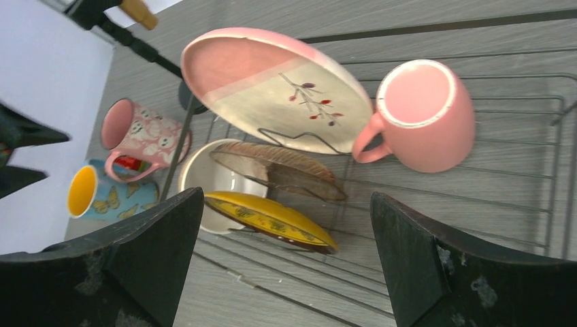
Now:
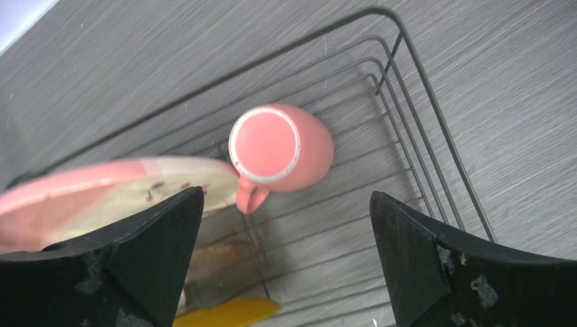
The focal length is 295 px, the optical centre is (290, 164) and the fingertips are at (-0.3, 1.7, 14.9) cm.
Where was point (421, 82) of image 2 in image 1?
out of view
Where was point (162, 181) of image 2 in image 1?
[313, 85]
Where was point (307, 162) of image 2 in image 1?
[444, 133]
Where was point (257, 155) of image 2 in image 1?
[403, 100]
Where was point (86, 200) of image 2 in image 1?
[257, 66]
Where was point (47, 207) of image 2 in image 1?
[234, 55]
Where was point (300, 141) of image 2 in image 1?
[451, 104]
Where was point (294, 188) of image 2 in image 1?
[411, 161]
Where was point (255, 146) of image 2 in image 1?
[407, 91]
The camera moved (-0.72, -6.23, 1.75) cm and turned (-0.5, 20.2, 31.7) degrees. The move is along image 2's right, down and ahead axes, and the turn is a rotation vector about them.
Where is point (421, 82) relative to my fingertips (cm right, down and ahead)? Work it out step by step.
In image 1: out of view, so can't triangulate
Depth ≈ 31.4 cm
Right of the camera ≈ 14.1 cm
Down from the camera ≈ -8.8 cm
From the fingertips = (right, down, depth) - fingertips = (14.1, -8.8, 31.4) - (-0.3, 1.7, 14.9) = (14.4, -10.5, 16.5) cm
Between the fingers? no
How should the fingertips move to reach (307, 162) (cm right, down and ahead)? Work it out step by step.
In image 1: (444, 133)
Lens distortion: small
With the camera's turn undone = (444, 133) rotated by (0.5, -20.2, -31.7) degrees = (298, 91)
Disparity in y = 91 - 162 = -71 px
Pixels from centre = 91 - 164 = -73 px
Depth = (focal length · move down - pixels from centre · move ahead) / disparity = (295 · (-6.23) - (-73) · 1.75) / (-71) = (-1837.85 - (-127.75)) / (-71) = -1710.1 / (-71) = 24.1 cm
Right of the camera = (x - centre x) · depth / focal length = (307 - 290) · 24.1 / 295 = 1.4 cm
Down from the camera = (y - centre y) · depth / focal length = (162 - 164) · 24.1 / 295 = -0.2 cm
From the fingertips = (right, down, depth) - fingertips = (1.4, -0.2, 24.1) - (-0.3, 1.7, 14.9) = (1.7, -1.9, 9.2) cm
Between the fingers? no
